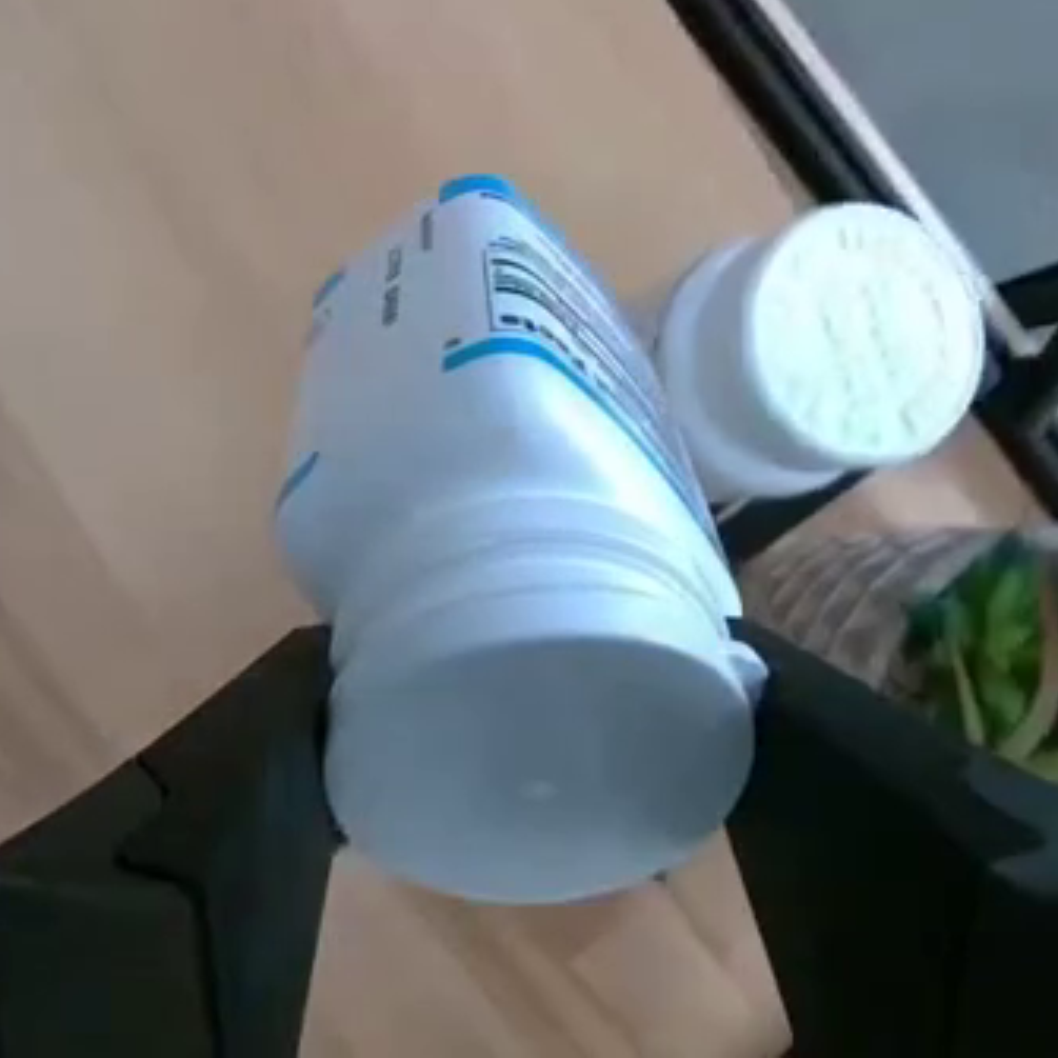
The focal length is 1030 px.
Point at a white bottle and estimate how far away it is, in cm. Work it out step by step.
Position in the image: (816, 352)
Endpoints: (786, 230), (865, 466)
Size in pixels = √((865 - 786)² + (466 - 230)²) = 249 px
Physical size ≈ 4.0 cm
Depth = focal length × physical size / size in pixels = 1030 × 4.0 / 249 = 16.5 cm
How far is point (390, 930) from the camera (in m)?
0.375
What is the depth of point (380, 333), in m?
0.121
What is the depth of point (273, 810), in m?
0.076
